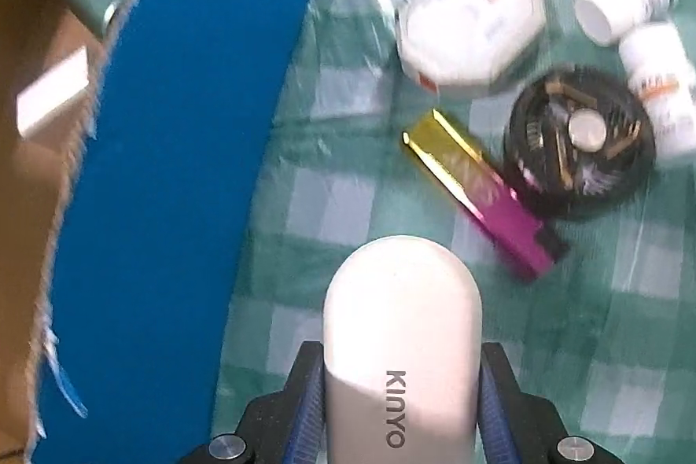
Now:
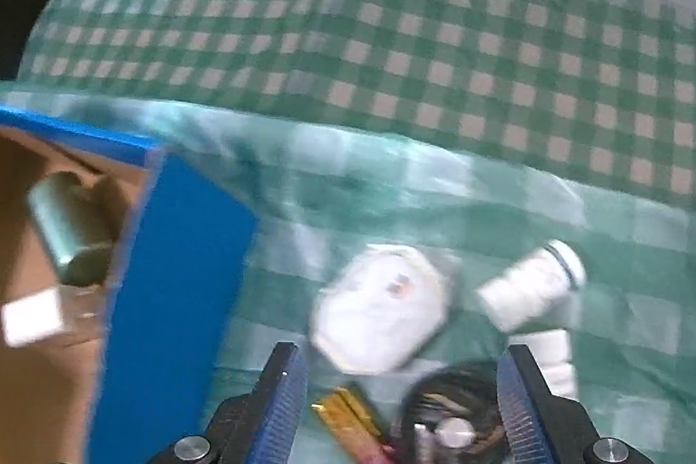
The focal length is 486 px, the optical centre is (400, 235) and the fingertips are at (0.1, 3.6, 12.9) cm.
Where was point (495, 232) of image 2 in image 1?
out of view
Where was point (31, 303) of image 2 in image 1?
[52, 79]
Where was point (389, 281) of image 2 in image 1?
out of view
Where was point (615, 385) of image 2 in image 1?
out of view
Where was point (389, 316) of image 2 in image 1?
[485, 17]
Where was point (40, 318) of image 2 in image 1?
[62, 89]
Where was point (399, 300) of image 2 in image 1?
[494, 4]
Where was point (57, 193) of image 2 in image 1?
out of view
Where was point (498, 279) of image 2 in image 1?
out of view
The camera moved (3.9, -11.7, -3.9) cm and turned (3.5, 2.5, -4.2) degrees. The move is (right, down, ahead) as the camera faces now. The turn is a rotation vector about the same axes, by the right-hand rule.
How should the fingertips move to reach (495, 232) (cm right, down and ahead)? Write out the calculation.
Match in image 1: out of view, so can't triangulate
Estimated depth ~ 25.8 cm
Right of the camera ~ 5.2 cm
Down from the camera ~ -0.2 cm
From the fingertips = (right, down, depth) - fingertips = (5.2, -0.2, 25.8) - (0.1, 3.6, 12.9) = (5.1, -3.8, 12.9) cm
Between the fingers? no
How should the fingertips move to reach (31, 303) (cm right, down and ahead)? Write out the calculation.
Match in image 1: (52, 79)
Lens distortion: too large to triangulate
Estimated depth ~ 21.4 cm
Right of the camera ~ -20.9 cm
Down from the camera ~ 3.9 cm
From the fingertips = (right, down, depth) - fingertips = (-20.9, 3.9, 21.4) - (0.1, 3.6, 12.9) = (-21.0, 0.3, 8.5) cm
Between the fingers? no
